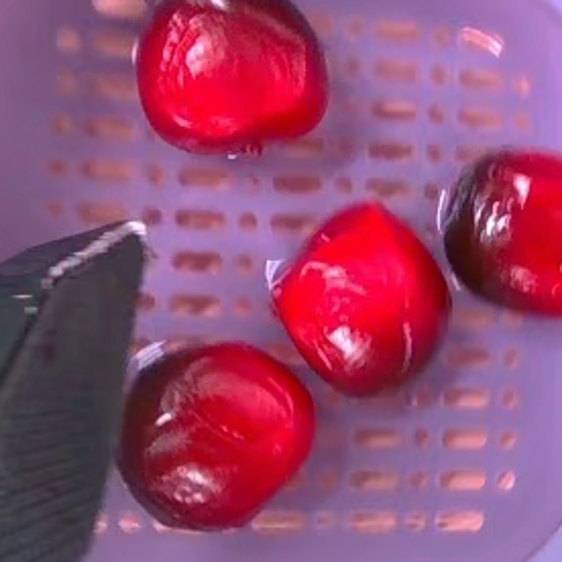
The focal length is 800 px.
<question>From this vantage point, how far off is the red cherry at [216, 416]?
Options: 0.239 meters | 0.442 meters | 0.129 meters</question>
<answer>0.129 meters</answer>
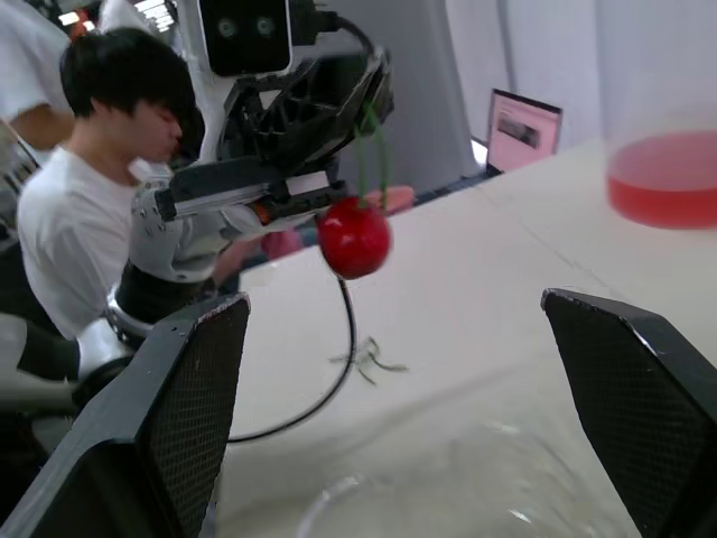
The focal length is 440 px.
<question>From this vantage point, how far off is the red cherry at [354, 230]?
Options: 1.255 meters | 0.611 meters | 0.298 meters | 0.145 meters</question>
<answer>0.145 meters</answer>
